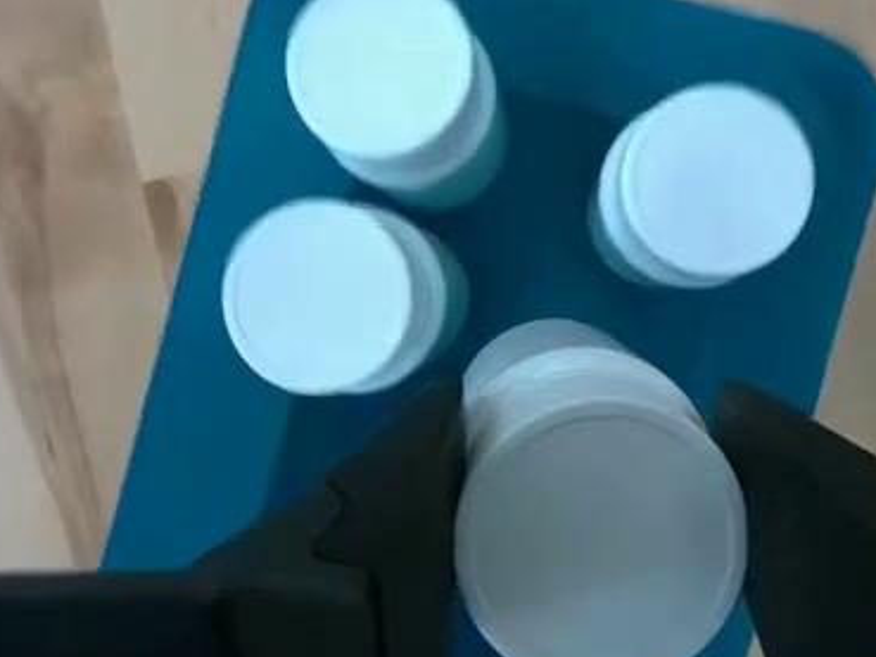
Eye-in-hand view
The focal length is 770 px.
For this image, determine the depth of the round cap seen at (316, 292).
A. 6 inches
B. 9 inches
A. 6 inches
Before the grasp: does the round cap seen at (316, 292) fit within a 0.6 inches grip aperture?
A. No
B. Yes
A. No
